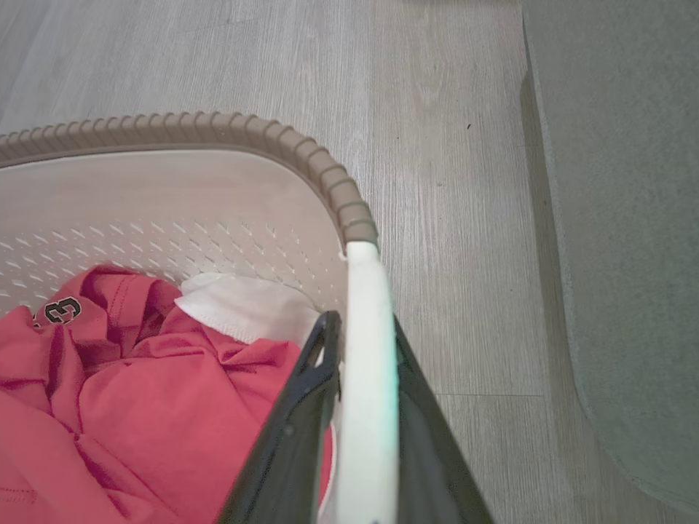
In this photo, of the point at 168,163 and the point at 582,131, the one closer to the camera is the point at 168,163.
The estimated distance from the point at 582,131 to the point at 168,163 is 10.1 inches.
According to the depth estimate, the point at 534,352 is 14.3 inches from the camera.
